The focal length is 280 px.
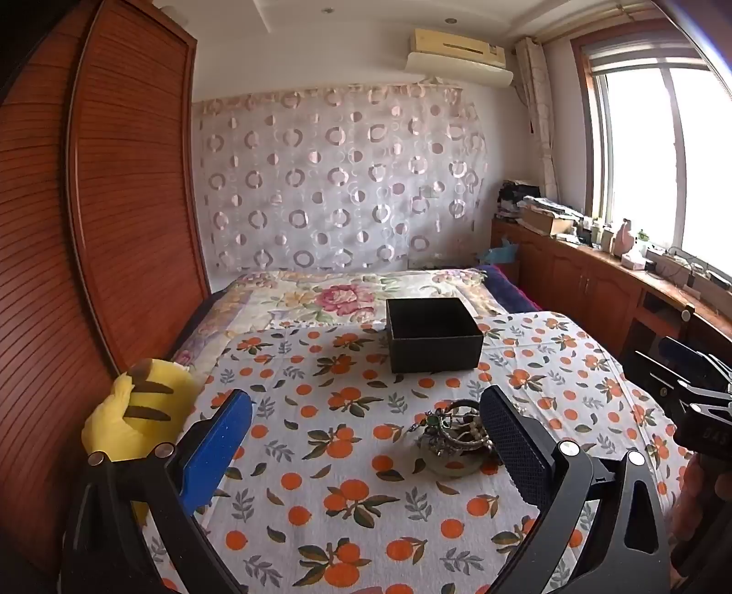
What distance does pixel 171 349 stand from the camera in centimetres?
87.9

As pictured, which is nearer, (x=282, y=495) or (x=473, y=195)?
(x=282, y=495)

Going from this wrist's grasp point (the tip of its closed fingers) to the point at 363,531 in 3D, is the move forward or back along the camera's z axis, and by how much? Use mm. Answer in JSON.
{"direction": "forward", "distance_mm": 55}

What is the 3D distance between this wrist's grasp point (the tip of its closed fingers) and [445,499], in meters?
0.177

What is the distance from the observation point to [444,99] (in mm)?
1684

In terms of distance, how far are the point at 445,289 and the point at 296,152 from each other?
1485mm

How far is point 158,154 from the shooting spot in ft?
2.440

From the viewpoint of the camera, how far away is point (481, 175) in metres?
1.968

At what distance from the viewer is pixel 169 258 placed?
920mm

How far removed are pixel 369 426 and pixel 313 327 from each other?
24.4 cm

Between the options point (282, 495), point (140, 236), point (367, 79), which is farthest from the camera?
point (367, 79)

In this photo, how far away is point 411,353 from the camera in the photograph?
1.202 feet

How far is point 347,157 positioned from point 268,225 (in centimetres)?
80.1

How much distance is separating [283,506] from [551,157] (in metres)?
2.478

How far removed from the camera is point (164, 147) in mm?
770

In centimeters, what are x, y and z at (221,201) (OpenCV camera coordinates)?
(-113.3, -86.5, 188.9)

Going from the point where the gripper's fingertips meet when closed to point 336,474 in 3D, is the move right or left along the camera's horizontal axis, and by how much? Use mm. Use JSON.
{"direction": "left", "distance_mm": 28}

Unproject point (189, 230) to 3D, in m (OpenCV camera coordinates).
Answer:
(-0.809, -0.370, 1.071)

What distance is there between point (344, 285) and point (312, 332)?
36.15 inches

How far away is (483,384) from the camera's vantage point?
349mm

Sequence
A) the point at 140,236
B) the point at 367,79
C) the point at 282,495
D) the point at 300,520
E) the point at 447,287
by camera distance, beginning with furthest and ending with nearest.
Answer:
the point at 367,79, the point at 447,287, the point at 140,236, the point at 282,495, the point at 300,520

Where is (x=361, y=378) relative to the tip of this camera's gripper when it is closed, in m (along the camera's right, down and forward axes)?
(-0.005, 0.057, 0.246)

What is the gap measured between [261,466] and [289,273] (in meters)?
1.341

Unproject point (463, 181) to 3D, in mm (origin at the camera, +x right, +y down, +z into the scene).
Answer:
(780, -1034, 1984)

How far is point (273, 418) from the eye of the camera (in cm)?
30.9

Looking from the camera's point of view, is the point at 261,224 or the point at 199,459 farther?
the point at 261,224

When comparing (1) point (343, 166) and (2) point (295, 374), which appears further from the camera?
(1) point (343, 166)
